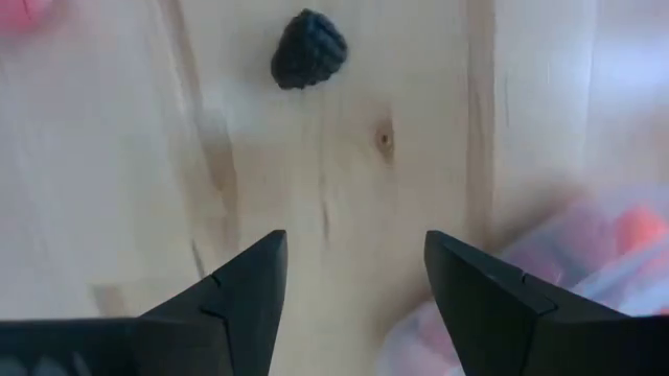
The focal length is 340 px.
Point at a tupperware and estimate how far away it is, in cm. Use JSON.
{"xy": [585, 273], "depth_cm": 16.2}
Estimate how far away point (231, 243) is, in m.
0.142
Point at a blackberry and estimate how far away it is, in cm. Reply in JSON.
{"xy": [308, 49], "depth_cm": 11.1}
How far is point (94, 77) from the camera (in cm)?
11.9
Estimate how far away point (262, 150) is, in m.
0.133
